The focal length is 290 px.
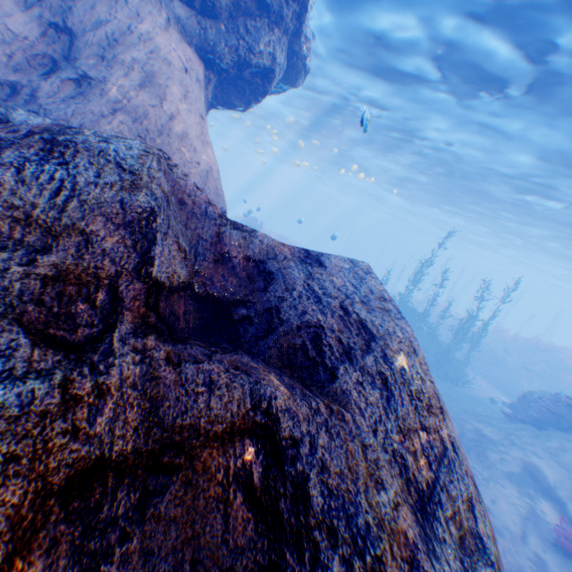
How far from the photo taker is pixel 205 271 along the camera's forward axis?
2.79 metres

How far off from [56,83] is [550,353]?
32.5 meters

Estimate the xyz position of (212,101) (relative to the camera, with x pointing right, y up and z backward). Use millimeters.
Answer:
(-2226, 5571, -8633)

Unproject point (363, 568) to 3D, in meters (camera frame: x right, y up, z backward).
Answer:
(0.38, -1.39, -1.41)

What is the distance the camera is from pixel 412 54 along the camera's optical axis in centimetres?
1085

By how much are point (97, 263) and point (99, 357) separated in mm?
637

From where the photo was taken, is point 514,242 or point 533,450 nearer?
point 533,450

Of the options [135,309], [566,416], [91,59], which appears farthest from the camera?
[566,416]

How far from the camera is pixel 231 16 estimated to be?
685 cm

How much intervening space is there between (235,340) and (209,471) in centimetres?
115

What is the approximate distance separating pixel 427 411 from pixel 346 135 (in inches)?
960

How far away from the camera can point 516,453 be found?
1041 cm

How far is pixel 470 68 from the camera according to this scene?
404 inches

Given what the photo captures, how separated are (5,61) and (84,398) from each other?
758cm

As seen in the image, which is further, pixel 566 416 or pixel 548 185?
pixel 548 185

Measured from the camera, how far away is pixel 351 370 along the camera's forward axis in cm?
219

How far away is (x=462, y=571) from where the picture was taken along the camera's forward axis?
1.68m

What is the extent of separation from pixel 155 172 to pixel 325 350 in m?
2.09

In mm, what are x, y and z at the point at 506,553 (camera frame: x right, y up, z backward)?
(5636, -6848, -7316)

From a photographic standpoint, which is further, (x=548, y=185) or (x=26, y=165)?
(x=548, y=185)

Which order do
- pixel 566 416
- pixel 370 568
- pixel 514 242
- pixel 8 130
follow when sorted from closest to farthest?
pixel 370 568 → pixel 8 130 → pixel 566 416 → pixel 514 242

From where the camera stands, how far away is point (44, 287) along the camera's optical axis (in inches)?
60.3

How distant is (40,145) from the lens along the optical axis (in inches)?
83.5
